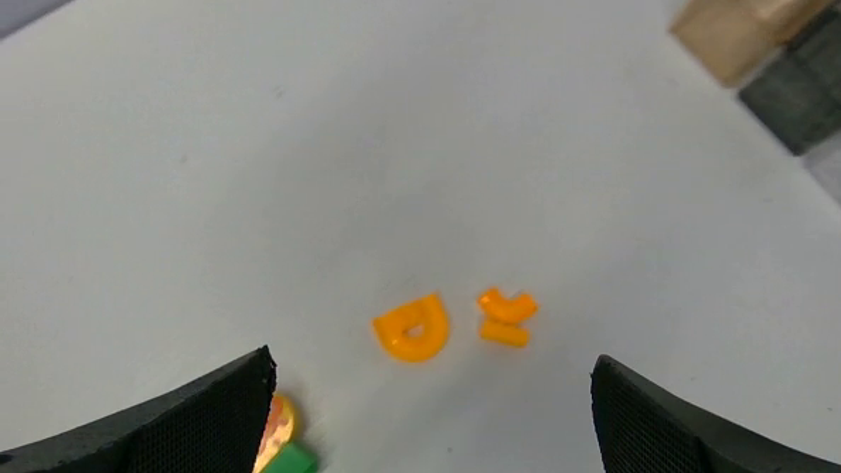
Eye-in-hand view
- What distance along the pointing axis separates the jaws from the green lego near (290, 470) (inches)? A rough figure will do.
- Around 2 in forward.
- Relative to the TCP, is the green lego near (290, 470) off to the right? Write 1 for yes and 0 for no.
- 0
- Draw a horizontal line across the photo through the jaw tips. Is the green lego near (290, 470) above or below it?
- The green lego near (290, 470) appears below the jaw tips in the photo.
